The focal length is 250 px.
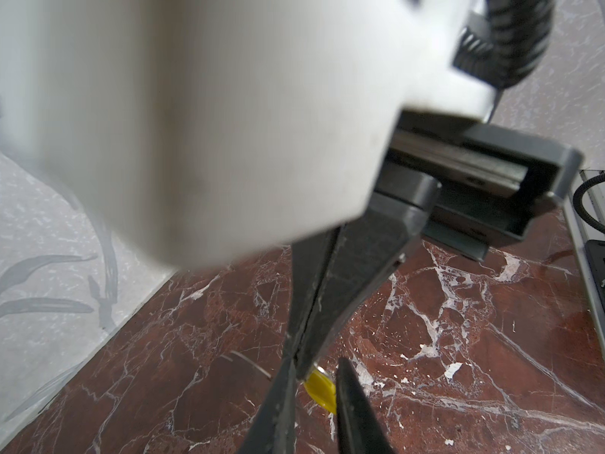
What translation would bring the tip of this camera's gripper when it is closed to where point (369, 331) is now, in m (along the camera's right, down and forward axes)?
(0.097, 0.096, 0.282)

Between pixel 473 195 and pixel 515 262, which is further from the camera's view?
pixel 515 262

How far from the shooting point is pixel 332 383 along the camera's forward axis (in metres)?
0.116

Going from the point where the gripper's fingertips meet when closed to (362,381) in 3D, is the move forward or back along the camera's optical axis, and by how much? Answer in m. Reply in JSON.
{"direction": "forward", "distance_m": 0.237}

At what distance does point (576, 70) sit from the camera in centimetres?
42.2

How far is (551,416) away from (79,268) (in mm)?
713

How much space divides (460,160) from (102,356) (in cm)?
60.8

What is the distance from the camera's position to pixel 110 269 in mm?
521

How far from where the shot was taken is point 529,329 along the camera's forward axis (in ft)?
1.057

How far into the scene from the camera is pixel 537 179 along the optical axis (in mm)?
65

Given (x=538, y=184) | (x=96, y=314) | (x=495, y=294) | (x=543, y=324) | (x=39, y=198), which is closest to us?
(x=538, y=184)

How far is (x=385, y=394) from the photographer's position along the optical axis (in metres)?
0.314

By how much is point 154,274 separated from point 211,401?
0.334 meters

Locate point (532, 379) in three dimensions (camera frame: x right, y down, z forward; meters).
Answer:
(0.271, 0.167, 0.285)

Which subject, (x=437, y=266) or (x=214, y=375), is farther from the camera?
(x=437, y=266)

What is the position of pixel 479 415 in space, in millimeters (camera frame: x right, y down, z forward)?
(199, 197, 275)

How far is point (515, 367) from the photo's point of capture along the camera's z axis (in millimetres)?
298

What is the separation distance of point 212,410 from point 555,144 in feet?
1.410

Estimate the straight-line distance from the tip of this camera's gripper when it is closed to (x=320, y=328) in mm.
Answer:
16

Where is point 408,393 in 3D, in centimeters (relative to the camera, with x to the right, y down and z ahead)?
(13.1, 19.2, 30.8)

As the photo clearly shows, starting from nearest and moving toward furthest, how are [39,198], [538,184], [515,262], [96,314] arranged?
[538,184]
[515,262]
[39,198]
[96,314]

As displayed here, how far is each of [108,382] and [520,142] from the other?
0.579m

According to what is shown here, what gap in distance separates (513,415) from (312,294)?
1.092ft

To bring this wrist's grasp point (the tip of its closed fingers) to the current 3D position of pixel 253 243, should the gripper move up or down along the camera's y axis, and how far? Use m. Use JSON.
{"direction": "up", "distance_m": 0.049}

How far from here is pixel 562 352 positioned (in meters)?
0.295

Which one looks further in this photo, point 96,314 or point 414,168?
point 96,314

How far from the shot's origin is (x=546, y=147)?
2.37 inches
